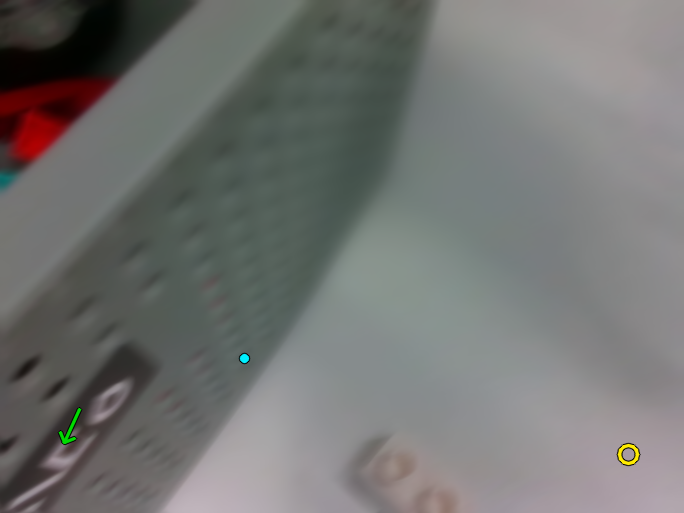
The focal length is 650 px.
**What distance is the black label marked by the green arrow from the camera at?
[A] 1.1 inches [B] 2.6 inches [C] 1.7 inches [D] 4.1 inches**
[D] 4.1 inches

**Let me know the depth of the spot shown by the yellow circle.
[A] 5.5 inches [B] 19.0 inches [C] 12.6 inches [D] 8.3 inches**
[D] 8.3 inches

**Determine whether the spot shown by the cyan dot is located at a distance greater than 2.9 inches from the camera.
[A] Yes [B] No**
[A] Yes

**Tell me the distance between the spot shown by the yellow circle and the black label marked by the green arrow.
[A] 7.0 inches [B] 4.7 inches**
[A] 7.0 inches

